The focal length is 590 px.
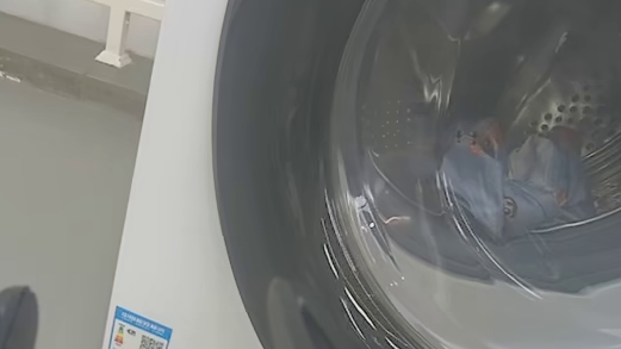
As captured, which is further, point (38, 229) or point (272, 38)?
point (38, 229)

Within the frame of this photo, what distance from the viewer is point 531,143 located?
514mm

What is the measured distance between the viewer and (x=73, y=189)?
0.92 m

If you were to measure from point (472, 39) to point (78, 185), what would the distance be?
2.296ft

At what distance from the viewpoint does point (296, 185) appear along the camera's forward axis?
18.07 inches

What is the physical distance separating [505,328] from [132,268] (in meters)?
0.33

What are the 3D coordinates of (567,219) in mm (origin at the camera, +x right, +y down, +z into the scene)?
(204, 38, 530)

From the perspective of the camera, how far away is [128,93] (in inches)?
45.09

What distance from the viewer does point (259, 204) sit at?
462 mm

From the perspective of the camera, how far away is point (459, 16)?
462mm

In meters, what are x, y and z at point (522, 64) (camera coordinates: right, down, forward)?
(0.154, -0.081, 0.484)

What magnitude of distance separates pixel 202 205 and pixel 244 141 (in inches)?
3.63

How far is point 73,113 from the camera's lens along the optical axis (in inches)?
44.92

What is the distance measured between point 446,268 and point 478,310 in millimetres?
47

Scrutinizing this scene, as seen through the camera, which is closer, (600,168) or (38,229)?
(600,168)

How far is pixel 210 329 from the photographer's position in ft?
1.85

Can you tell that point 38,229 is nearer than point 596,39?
No

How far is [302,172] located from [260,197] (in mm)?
37

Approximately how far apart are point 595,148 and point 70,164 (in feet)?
2.60

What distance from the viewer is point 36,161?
963 mm

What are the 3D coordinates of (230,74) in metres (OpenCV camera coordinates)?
(-0.057, -0.072, 0.423)
